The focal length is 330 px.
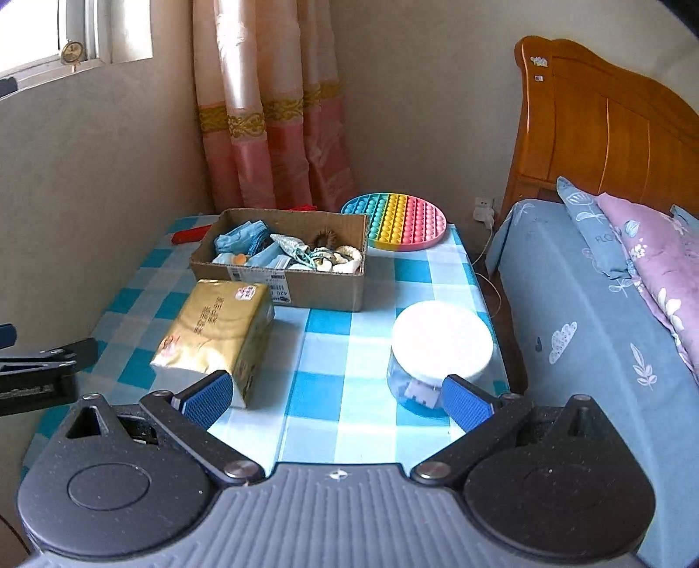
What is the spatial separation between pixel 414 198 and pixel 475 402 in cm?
60.7

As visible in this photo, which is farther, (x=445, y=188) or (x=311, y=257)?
(x=445, y=188)

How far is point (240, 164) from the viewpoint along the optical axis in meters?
0.619

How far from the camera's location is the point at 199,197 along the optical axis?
2.311 feet

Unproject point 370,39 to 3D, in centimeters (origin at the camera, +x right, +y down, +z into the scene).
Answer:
(10.5, -89.4, 84.5)

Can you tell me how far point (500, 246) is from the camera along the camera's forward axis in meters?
1.092

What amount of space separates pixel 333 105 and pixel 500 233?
2.440ft

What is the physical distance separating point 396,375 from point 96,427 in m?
0.268

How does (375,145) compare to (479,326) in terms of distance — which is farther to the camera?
(375,145)

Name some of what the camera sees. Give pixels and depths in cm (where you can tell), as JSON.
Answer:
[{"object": "rainbow pop-it disc", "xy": [396, 221], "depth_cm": 57.4}, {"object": "white-lidded clear jar", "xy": [439, 350]}, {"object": "cardboard box", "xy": [323, 293], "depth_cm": 39.9}, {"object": "gold tissue pack", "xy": [216, 332], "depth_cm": 31.1}]

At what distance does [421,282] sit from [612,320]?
500 mm

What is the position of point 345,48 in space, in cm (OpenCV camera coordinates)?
(1.9, -87.3, 87.7)

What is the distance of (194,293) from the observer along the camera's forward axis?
35.6cm

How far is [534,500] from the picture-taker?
0.041m

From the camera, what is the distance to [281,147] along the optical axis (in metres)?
0.675

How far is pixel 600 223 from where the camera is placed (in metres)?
0.731

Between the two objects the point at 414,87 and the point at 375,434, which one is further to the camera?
the point at 414,87

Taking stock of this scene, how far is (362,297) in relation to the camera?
40.4 centimetres
